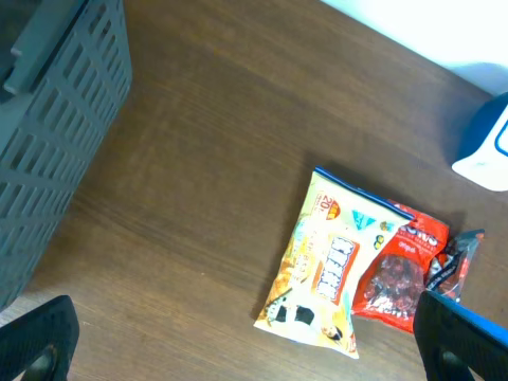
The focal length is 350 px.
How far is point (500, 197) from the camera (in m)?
0.515
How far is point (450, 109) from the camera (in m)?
0.517
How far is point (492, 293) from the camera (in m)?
0.499
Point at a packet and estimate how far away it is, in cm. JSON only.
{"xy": [449, 270], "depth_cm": 46.4}
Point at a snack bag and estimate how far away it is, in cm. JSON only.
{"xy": [349, 221], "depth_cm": 43.3}
